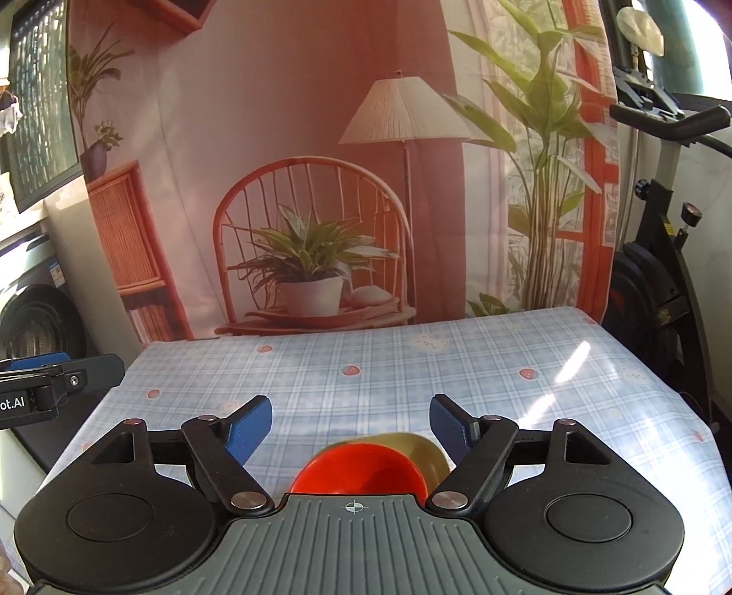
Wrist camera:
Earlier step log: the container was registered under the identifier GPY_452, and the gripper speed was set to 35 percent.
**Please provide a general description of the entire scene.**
A table covered with a pale blue checked cloth holds a bright red bowl and an olive-yellow dish, with a dark gripper in the foreground. Behind the table hangs a printed backdrop depicting a chair, a lamp and potted plants. A front-loading machine stands on the left, and an exercise bike stands on the right.

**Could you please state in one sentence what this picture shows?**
The picture shows a robotic gripper facing a cloth-covered table with a red bowl and an olive-yellow dish, in front of a printed fabric backdrop of a room interior.

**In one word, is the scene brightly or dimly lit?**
Brightly

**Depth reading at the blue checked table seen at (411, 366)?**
52.0 centimetres.

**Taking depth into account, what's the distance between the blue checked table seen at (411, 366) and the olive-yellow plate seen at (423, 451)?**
20.0 centimetres.

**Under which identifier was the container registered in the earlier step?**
The container was registered under the identifier GPY_452.

